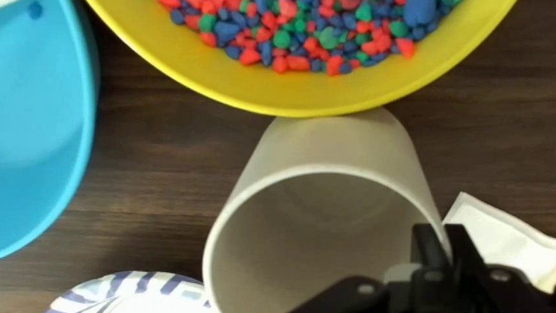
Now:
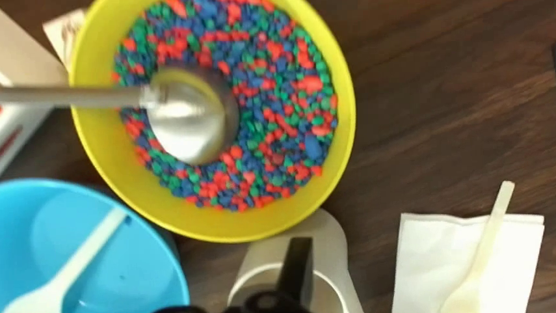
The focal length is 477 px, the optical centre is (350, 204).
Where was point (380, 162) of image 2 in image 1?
[472, 102]
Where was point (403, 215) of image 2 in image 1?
[463, 196]
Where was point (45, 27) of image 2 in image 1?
out of view
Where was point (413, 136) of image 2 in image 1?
[536, 84]
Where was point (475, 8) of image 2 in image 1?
out of view
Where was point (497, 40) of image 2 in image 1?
out of view
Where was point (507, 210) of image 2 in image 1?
out of view
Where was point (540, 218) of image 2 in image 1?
out of view
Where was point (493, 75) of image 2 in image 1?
out of view
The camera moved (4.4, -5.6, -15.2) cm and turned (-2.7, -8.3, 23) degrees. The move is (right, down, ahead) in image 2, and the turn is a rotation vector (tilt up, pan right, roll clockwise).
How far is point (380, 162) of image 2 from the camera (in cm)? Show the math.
Same point in image 1: (472, 102)
Lens distortion: small
With the camera's turn undone = (472, 102) rotated by (2.7, 8.3, -23) degrees = (491, 18)
Parallax in y = 18 − 162 = -144 px
Pixels from centre = 18 − 204 = -186 px
Depth = (focal length × move down − pixels from centre × move ahead) ÷ parallax = (477 × (-5.6) − (-186) × (-15.2)) ÷ (-144) = (-2671.2 − 2827.2) ÷ (-144) = -5498.4 ÷ (-144) = 38.2 cm
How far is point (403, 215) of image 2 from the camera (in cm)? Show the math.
Same point in image 1: (463, 196)
Lens distortion: small
With the camera's turn undone = (463, 196) rotated by (2.7, 8.3, -23) degrees = (520, 113)
Parallax in x = 520 − 403 = 117 px
Pixels from centre = 520 − 350 = 170 px
Depth = (focal length × move right − pixels from centre × move ahead) ÷ parallax = (477 × 4.4 − 170 × (-15.2)) ÷ 117 = (2098.8 − (-2584)) ÷ 117 = 4682.8 ÷ 117 = 40.0 cm
